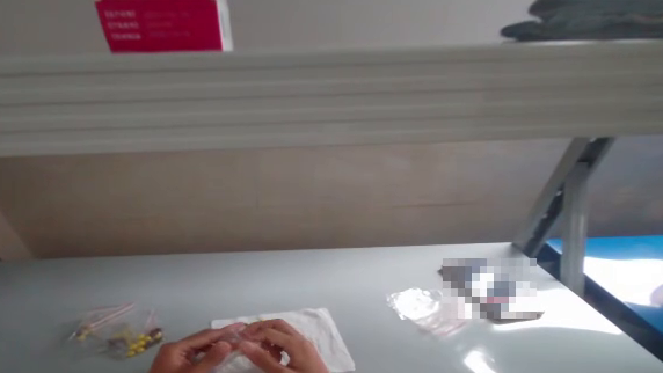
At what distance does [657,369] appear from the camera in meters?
0.441

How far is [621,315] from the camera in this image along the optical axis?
55.3 cm

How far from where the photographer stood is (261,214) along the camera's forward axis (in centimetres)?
95.7

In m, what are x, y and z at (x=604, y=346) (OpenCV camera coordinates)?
(0.357, 0.278, 0.480)

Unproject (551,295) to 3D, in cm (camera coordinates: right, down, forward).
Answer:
(34.5, 23.2, 59.5)

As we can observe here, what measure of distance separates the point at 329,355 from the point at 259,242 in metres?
0.604

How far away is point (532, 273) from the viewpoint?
652 mm

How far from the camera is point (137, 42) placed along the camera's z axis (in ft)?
1.241

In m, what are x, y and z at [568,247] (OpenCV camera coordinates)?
(0.388, 0.141, 0.653)

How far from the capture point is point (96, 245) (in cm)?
88.0

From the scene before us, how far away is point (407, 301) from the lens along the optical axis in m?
0.551

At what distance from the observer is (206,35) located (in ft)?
1.264

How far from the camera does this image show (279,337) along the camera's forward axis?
0.361 metres
